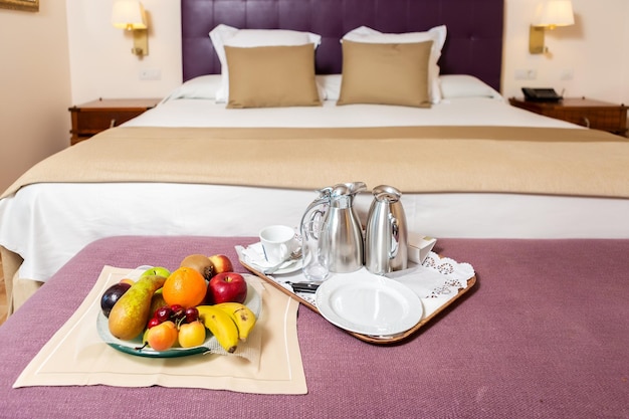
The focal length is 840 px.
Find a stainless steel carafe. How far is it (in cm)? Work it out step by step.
Position in the image: (339, 226)
Opposite edges: (335, 185), (345, 271)
Size in the image = sqrt((345 - 335)^2 + (271 - 185)^2) = 87 px
Physical size: about 17.5 cm
Depth = focal length * physical size / size in the image = 840 * 17.5 / 87 = 169.0 cm
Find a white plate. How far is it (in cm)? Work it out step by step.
Position in the image: (369, 304)
Opposite edges: (315, 297), (422, 312)
Size in the image = sqrt((422 - 315)^2 + (312 - 297)^2) = 108 px
Physical size: about 20.0 cm
Depth = focal length * physical size / size in the image = 840 * 20.0 / 108 = 155.6 cm
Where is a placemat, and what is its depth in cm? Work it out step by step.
Position in the image: (184, 371)
Opposite edges: (29, 363), (300, 353)
Size in the image = sqrt((300 - 29)^2 + (363 - 353)^2) = 271 px
Physical size: about 44.6 cm
Depth = focal length * physical size / size in the image = 840 * 44.6 / 271 = 138.2 cm
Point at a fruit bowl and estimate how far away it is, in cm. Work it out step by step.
Position in the image: (173, 351)
Opposite edges: (109, 345), (259, 315)
Size in the image = sqrt((259 - 109)^2 + (345 - 315)^2) = 153 px
Physical size: about 25.7 cm
Depth = focal length * physical size / size in the image = 840 * 25.7 / 153 = 141.1 cm
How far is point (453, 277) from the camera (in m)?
1.670
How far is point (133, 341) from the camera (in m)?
1.415
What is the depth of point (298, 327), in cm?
151.4
